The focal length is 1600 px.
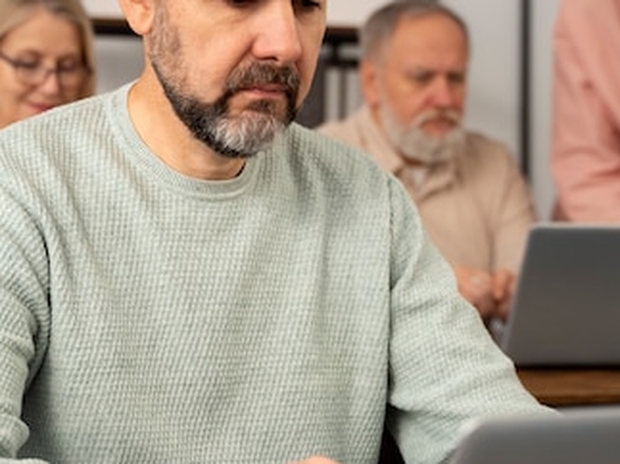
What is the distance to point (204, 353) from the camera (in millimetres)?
1504

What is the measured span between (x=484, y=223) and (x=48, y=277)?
84.7 inches

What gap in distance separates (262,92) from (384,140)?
2.02 metres

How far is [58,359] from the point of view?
1440 millimetres

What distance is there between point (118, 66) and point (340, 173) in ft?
8.39

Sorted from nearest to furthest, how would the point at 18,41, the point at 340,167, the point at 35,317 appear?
the point at 35,317 < the point at 340,167 < the point at 18,41

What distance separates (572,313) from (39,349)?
1.17m

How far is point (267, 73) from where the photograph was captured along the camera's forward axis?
1479 mm

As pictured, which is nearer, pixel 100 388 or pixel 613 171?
pixel 100 388

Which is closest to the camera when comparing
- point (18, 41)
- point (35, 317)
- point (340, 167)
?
point (35, 317)

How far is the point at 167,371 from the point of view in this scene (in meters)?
1.48

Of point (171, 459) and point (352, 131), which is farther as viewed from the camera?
point (352, 131)

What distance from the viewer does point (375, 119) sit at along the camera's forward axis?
11.7 ft

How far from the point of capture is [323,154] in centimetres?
170

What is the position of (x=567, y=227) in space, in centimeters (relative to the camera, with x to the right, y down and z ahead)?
(37, -1, 230)

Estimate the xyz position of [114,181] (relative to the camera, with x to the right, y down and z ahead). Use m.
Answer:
(-0.19, -0.05, 1.52)

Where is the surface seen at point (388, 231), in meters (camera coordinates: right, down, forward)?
(0.08, 0.00, 1.65)

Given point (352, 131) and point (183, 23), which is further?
point (352, 131)

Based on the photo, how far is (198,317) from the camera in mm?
1509

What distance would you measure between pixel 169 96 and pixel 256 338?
246mm

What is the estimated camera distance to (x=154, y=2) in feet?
5.05

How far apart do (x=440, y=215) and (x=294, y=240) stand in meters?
1.90

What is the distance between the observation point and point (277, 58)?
1.46m
